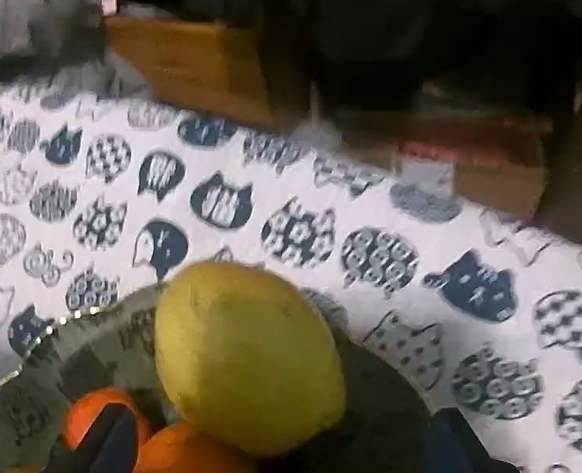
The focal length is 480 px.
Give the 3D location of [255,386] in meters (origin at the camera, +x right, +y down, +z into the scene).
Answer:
(-0.012, 0.049, 0.151)

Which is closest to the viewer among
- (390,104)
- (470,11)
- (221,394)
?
(221,394)

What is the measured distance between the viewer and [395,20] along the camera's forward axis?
15.50 inches

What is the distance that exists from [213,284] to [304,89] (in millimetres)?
674

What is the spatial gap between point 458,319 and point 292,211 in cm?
11.0

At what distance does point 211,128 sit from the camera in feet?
0.997

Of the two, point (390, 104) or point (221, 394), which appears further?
point (390, 104)

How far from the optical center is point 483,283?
0.221 m

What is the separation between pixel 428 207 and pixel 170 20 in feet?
2.092

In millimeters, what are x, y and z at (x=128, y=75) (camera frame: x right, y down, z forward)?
(-291, -300, 800)

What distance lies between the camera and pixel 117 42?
0.784 m

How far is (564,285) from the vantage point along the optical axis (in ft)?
0.696

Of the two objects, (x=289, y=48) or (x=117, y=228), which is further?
(x=289, y=48)

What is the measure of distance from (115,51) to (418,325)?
2.608 feet

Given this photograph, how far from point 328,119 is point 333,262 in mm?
582

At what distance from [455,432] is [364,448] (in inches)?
3.71

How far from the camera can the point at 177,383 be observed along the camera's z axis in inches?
6.37

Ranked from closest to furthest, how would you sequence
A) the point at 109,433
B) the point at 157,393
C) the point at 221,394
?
the point at 109,433
the point at 221,394
the point at 157,393

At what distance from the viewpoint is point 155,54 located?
0.766 meters

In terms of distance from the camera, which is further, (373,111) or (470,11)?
(373,111)

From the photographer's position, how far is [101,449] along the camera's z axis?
86mm

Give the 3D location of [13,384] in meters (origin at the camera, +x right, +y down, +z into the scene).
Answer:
(-0.145, 0.073, 0.209)

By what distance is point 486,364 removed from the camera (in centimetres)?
19.9
